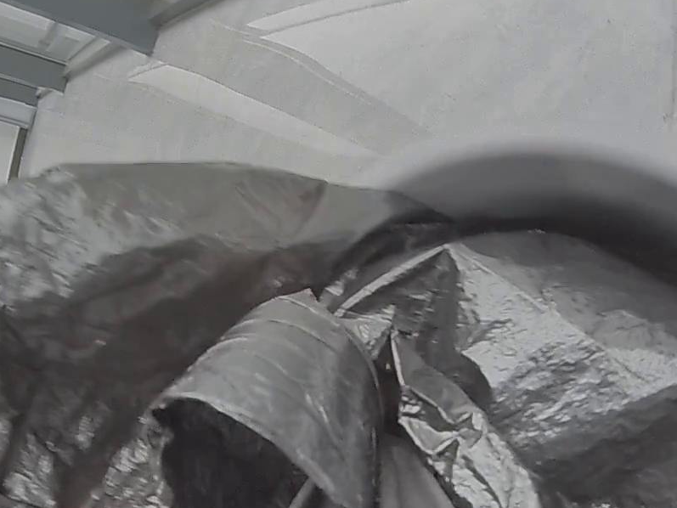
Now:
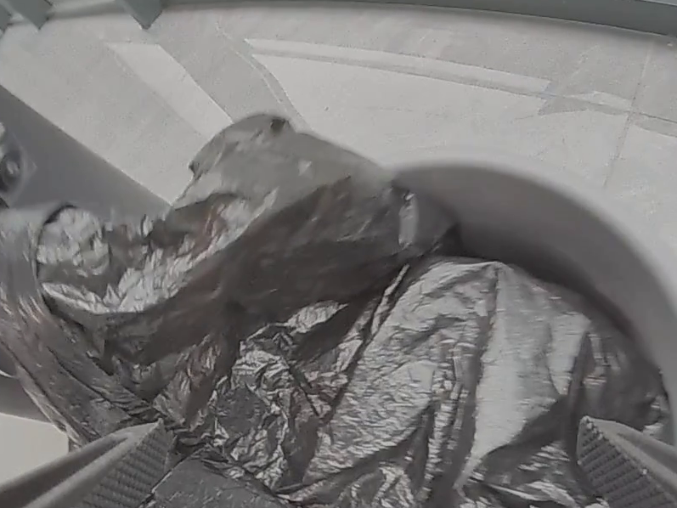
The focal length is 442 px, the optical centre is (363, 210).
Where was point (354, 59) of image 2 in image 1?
[353, 6]
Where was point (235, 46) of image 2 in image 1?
[236, 38]
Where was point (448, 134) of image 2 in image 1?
[478, 55]
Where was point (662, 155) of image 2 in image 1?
out of view
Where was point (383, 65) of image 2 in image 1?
[385, 2]
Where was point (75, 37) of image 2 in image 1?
[97, 84]
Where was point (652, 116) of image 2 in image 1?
out of view
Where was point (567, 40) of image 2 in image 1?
out of view
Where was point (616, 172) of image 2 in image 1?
out of view
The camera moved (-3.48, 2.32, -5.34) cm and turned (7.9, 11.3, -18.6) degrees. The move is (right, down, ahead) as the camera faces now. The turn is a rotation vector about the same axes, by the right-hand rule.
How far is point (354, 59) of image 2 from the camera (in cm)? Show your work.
In image 1: (353, 6)
Lens distortion: too large to triangulate
Estimated depth ≈ 61.3 cm
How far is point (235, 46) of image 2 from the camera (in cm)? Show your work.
In image 1: (236, 38)
Lens distortion: too large to triangulate
Estimated depth ≈ 78.1 cm
